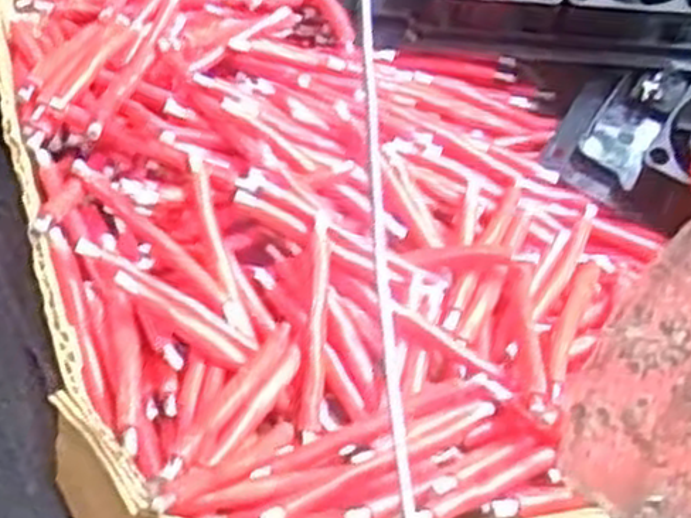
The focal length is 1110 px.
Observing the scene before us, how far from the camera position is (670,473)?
21.0 centimetres

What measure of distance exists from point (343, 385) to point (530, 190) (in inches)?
3.52

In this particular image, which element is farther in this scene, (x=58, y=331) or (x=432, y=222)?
(x=432, y=222)

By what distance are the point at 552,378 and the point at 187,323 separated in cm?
8.7

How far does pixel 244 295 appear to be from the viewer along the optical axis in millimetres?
273

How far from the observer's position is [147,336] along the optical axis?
261 millimetres

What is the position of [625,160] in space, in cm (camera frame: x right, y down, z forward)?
(8.2, -2.9, 33.0)

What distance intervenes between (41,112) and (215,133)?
4.7cm

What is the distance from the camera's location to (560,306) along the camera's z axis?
0.286 meters

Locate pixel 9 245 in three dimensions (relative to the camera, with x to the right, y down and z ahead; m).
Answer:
(-0.094, -0.004, 0.307)

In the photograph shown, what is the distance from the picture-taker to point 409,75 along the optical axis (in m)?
0.345

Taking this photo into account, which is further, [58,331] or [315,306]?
[315,306]

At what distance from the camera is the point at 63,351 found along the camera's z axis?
0.793 ft

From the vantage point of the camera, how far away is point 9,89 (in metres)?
0.297

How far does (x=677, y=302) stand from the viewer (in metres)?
0.189

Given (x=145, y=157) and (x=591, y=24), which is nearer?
(x=145, y=157)

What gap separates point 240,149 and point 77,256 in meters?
0.055

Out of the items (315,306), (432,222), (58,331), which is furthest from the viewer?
(432,222)

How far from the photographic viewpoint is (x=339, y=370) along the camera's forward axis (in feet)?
0.893

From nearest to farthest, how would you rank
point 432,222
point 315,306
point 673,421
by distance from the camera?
point 673,421
point 315,306
point 432,222

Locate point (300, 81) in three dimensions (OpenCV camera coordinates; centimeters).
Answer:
(-1.3, -5.1, 31.7)

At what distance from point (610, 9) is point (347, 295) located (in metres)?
0.120
